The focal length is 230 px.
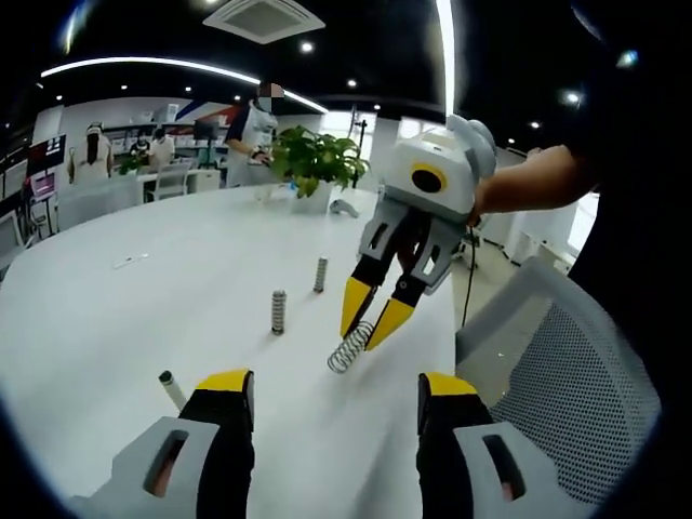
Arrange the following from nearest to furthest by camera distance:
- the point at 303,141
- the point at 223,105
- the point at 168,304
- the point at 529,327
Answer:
1. the point at 529,327
2. the point at 168,304
3. the point at 303,141
4. the point at 223,105

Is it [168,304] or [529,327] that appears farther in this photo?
[168,304]

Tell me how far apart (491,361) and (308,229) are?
0.55 meters

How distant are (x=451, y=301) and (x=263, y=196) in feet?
2.31

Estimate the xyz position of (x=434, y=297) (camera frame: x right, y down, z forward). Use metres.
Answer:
(0.169, 0.055, 0.395)

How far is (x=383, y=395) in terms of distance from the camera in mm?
198

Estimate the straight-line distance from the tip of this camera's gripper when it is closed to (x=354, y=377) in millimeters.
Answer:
114

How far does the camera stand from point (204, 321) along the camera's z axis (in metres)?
0.24

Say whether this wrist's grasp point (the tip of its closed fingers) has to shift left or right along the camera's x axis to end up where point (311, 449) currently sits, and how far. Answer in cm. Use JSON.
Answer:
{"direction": "left", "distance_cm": 2.7}

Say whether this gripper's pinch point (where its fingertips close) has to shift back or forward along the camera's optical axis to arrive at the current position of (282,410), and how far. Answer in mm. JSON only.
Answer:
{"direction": "forward", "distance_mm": 51}

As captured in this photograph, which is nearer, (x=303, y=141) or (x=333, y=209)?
(x=303, y=141)

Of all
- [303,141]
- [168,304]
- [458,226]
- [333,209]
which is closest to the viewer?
[458,226]

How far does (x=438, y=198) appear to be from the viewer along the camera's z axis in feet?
0.52

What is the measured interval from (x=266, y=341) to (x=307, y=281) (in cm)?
15.2

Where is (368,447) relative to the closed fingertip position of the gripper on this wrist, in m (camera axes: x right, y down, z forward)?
(0.018, 0.088, 0.029)

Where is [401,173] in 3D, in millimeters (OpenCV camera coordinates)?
(45, -71, 158)

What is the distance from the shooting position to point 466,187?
0.14 metres

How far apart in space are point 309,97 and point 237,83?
1.79m

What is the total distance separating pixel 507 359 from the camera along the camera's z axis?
0.22 metres

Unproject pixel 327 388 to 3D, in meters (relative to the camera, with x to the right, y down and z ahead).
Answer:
(-0.015, 0.116, 0.198)

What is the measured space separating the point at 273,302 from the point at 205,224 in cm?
48.7

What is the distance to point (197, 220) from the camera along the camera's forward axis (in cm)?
59.2

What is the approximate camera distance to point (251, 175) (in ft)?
4.54

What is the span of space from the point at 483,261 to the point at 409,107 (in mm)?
3574

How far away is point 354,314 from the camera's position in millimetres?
176

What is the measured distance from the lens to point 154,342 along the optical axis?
18.6cm

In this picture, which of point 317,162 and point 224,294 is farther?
point 317,162
